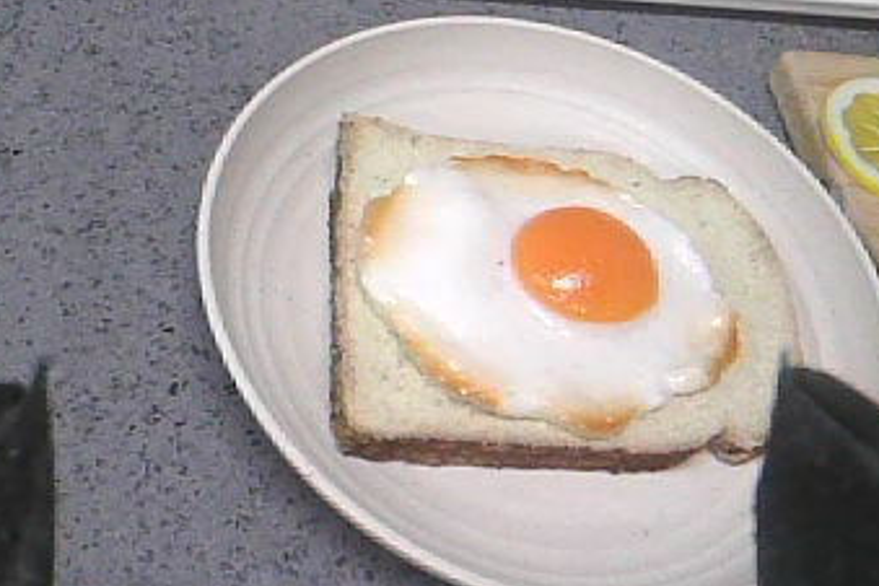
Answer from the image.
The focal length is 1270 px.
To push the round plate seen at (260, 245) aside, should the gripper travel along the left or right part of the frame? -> left
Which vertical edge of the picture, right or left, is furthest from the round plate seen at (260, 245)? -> right
